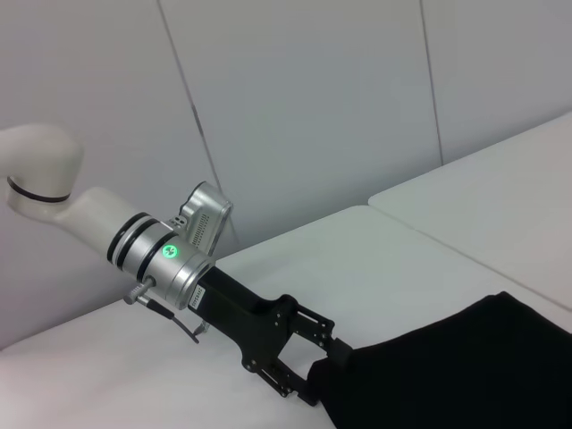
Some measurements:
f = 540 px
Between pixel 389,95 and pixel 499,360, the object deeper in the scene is pixel 389,95.
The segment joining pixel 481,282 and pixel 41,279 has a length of 24.1 in.
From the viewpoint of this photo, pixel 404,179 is 38.6 in away.
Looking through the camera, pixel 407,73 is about 35.8 in away.
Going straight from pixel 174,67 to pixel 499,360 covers 22.9 in.
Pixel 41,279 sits 31.7 in from the camera.
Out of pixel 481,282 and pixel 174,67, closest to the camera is pixel 481,282.
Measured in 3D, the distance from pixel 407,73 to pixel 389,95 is 1.8 in.
